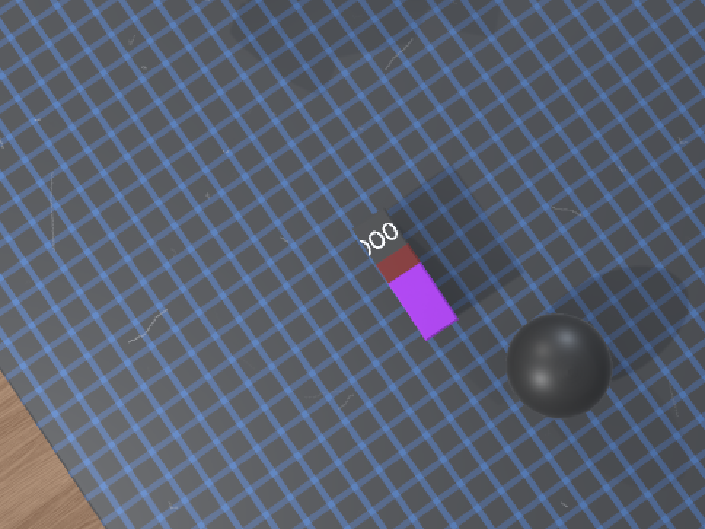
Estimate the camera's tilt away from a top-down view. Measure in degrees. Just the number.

6

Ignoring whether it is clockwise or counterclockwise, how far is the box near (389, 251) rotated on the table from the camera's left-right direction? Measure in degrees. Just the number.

57

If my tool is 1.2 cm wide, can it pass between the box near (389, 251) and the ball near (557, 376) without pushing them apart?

Yes

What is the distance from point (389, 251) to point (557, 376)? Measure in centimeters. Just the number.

8.2

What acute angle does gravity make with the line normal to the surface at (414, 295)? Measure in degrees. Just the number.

0

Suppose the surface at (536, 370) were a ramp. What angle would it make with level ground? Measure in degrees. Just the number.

35

